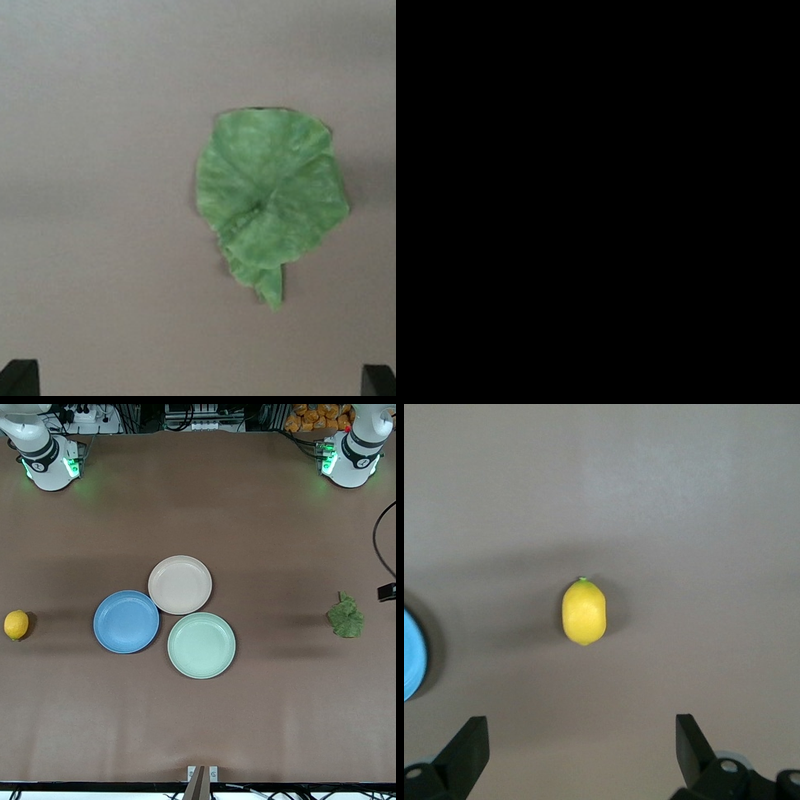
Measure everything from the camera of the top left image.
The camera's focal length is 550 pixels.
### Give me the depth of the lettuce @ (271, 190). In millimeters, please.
The depth is 376 millimeters.

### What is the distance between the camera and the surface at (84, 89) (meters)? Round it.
0.37 meters.

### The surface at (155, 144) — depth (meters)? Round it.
About 0.38 meters from the camera.

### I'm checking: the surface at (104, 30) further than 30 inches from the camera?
Nope.

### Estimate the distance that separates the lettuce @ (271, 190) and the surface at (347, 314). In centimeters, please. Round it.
Around 12 centimeters, point to point.

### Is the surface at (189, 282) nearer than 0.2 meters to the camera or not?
Nope.

